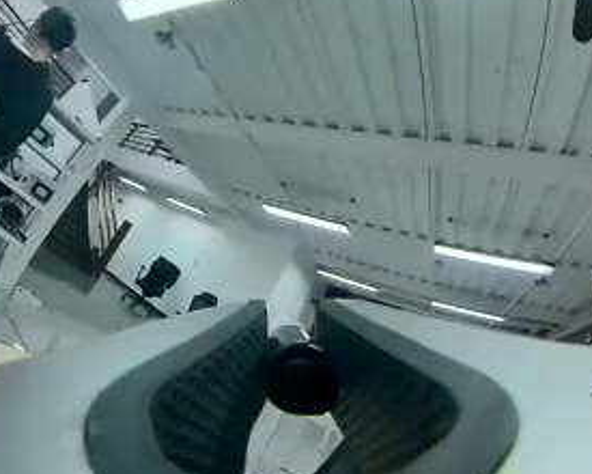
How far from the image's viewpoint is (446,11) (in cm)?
136.3

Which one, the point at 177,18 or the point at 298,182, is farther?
the point at 298,182

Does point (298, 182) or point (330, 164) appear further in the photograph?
point (298, 182)

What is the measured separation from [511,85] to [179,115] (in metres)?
3.559

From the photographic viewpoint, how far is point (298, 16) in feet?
5.783

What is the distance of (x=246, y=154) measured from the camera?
4.006 meters

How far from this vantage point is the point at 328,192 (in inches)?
160.21

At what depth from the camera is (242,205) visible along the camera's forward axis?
578.0 centimetres

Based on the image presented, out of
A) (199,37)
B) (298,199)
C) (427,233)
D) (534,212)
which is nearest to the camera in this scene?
(199,37)

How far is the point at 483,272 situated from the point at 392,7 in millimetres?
4103

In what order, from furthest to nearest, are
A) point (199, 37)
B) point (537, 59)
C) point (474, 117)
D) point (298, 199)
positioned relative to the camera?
point (298, 199)
point (199, 37)
point (474, 117)
point (537, 59)

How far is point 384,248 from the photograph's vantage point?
508.2 cm

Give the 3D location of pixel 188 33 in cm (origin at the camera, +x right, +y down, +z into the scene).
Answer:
(-93.4, -168.6, 229.7)

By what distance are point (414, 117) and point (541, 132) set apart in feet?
3.015

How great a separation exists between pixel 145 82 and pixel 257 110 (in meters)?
1.633

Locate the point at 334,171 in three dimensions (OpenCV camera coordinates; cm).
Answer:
(42.8, -70.3, 349.5)

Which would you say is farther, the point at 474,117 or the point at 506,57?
the point at 474,117

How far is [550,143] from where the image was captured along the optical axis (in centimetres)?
192.0

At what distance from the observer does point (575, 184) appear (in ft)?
6.413

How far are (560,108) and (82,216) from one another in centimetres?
774.2

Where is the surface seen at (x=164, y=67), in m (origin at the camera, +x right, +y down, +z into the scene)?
(-1.409, -1.720, 2.938)

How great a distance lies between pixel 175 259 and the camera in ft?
21.143

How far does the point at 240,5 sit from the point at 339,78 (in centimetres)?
90.5
